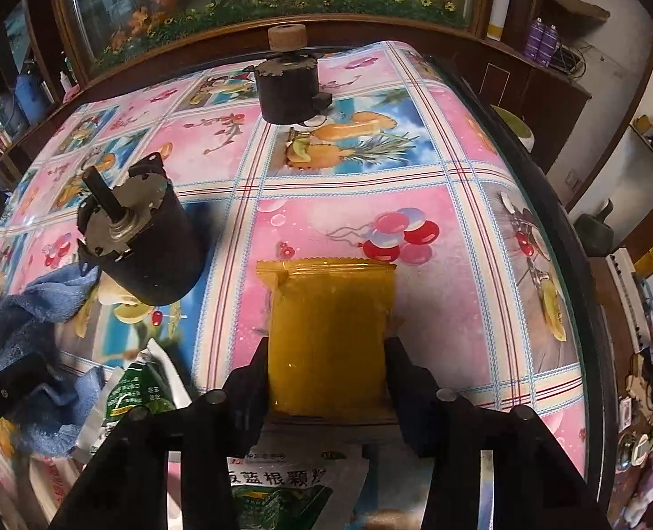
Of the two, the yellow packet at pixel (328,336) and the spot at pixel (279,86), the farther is the spot at pixel (279,86).
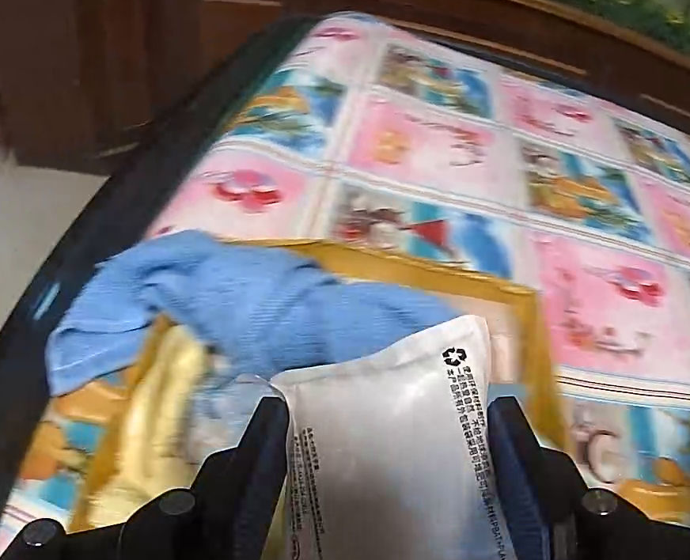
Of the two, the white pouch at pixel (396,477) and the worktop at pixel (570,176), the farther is the worktop.
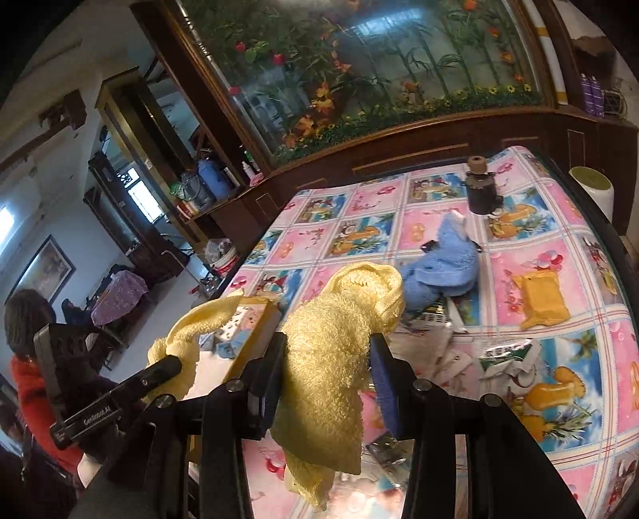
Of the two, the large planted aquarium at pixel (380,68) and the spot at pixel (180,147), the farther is the spot at pixel (180,147).
